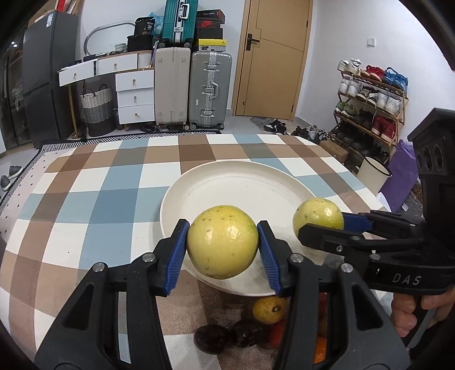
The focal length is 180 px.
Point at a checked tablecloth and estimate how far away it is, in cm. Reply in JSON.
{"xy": [93, 199], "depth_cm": 19.8}
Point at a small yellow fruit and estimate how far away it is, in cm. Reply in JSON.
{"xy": [269, 308], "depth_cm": 10.6}
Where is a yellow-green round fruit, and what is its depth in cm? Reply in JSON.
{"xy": [221, 241], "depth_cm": 8.8}
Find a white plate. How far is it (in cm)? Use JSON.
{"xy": [241, 193], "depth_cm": 24.5}
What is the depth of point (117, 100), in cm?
139.0
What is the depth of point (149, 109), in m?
1.42
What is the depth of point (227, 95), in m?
1.47
